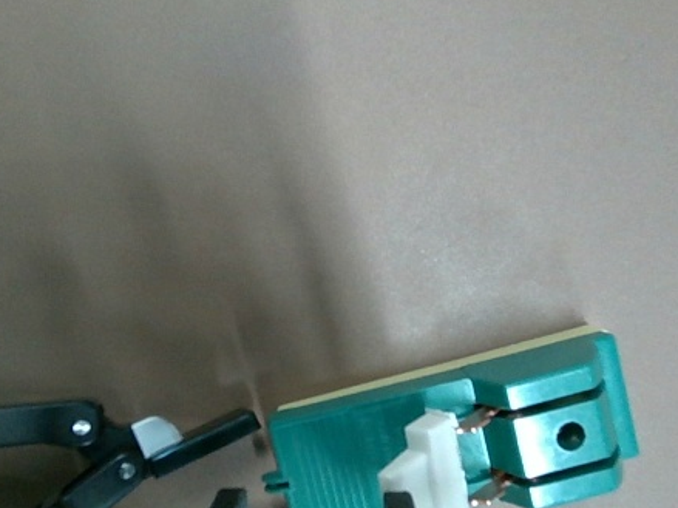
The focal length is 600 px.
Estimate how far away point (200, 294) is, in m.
0.217
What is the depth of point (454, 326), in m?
0.220
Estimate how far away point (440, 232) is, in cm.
21.6
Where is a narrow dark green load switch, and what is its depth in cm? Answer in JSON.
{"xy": [533, 411], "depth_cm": 17.7}
